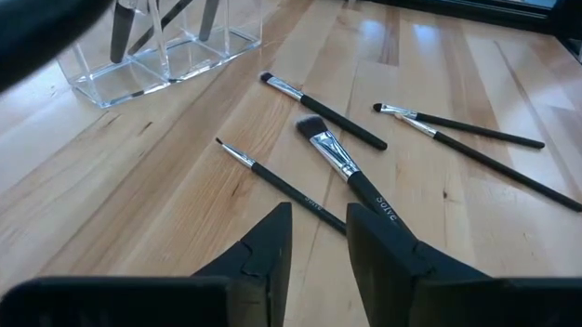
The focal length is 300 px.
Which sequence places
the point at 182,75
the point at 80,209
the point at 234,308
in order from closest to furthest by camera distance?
the point at 234,308, the point at 80,209, the point at 182,75

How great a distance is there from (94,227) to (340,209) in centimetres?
14.2

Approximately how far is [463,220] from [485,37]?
14.33 inches

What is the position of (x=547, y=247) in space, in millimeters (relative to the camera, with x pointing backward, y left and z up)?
(-178, -155, -51)

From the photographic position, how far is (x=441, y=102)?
0.943ft

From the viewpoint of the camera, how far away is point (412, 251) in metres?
0.069

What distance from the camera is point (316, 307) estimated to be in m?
0.145

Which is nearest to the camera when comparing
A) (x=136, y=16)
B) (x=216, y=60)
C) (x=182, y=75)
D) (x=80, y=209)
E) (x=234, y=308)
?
(x=234, y=308)

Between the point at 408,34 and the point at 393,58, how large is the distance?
0.087 meters

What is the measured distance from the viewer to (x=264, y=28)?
0.379 m

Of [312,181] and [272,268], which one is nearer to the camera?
[272,268]

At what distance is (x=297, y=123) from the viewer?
0.238 m

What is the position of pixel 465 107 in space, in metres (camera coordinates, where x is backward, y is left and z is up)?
(-0.284, -0.167, 0.054)

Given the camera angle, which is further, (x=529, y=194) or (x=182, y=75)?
(x=182, y=75)

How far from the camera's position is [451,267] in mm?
62

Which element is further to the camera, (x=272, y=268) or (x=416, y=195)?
(x=416, y=195)

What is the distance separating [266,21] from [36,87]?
26.1cm

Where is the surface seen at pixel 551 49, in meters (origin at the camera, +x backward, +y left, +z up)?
(-0.413, -0.364, 0.159)

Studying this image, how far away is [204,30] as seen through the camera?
0.301 meters

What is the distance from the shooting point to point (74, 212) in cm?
17.2

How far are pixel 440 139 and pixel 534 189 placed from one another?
0.237ft

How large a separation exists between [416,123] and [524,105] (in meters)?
0.137

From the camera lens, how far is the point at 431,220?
0.186 meters
